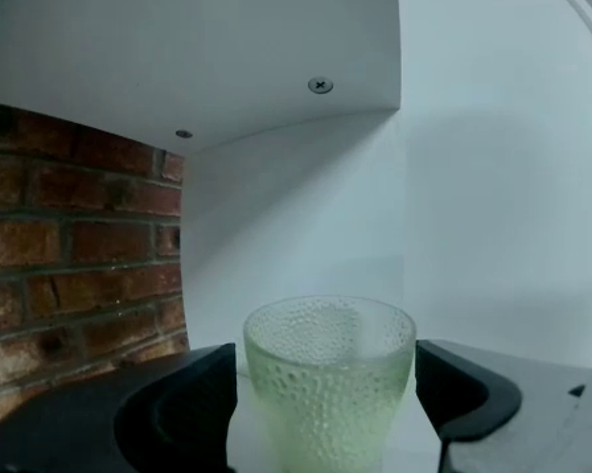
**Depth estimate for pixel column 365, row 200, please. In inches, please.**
4.8 in

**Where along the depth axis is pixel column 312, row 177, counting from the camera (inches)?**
5.5 in

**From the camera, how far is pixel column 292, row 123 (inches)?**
5.7 in

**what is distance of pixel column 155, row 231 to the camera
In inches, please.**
10.4 in

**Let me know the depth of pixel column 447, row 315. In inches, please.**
4.0 in

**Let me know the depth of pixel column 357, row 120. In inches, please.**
4.9 in

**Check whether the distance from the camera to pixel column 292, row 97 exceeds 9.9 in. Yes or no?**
No

